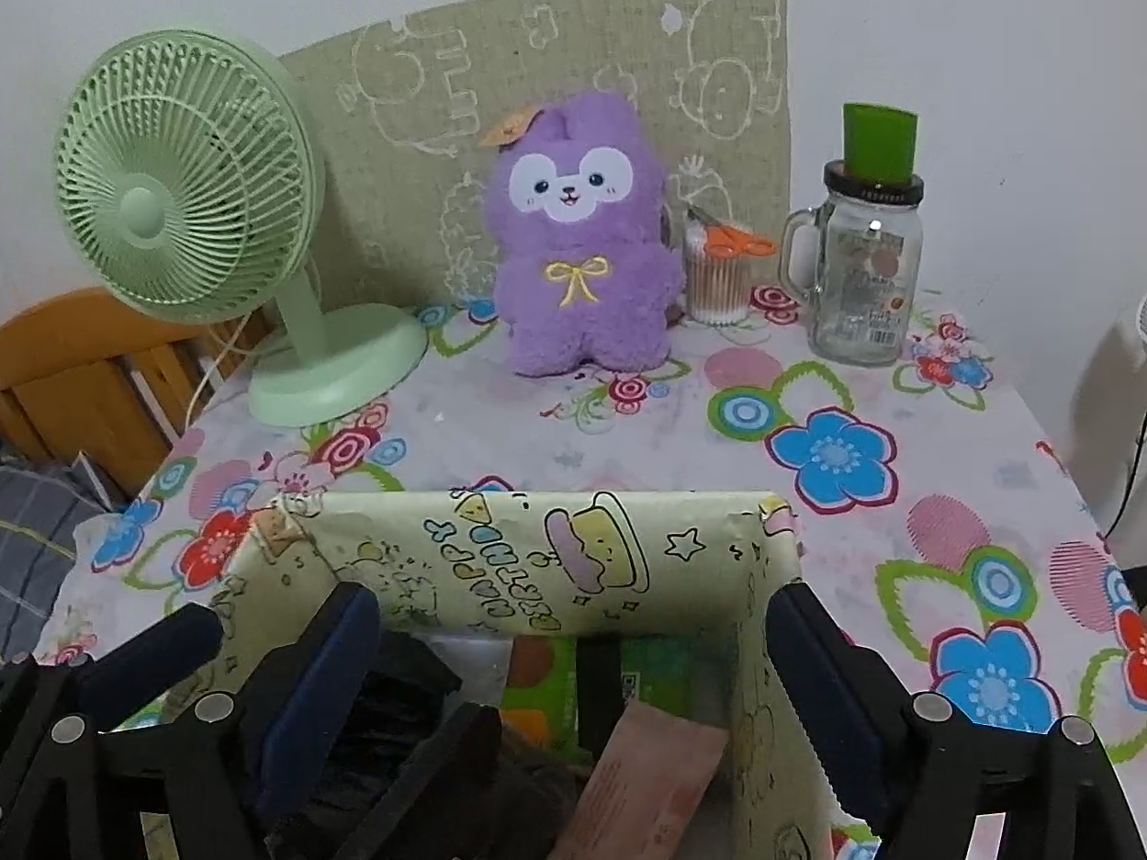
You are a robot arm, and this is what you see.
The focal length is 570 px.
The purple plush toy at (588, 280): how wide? About 0.118 m
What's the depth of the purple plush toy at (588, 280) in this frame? About 0.375 m
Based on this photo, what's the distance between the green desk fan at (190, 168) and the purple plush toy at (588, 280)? About 0.269 m
